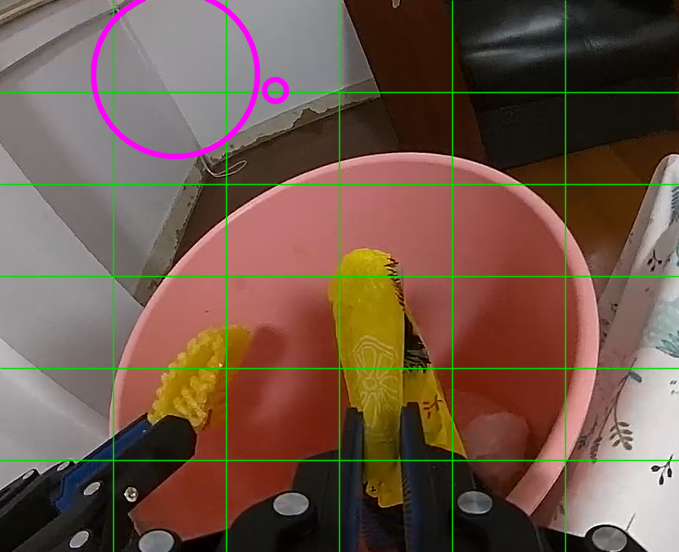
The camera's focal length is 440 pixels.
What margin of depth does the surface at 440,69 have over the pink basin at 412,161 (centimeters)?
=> roughly 59.2 centimeters
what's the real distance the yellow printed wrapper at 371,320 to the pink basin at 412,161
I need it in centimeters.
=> roughly 11.6 centimeters
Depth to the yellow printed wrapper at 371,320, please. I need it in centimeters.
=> roughly 14.3 centimeters
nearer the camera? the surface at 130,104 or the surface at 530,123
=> the surface at 530,123
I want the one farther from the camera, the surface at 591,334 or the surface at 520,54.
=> the surface at 520,54
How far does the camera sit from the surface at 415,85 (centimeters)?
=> roughly 85.1 centimeters
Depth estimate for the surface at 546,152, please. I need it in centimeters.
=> roughly 95.0 centimeters
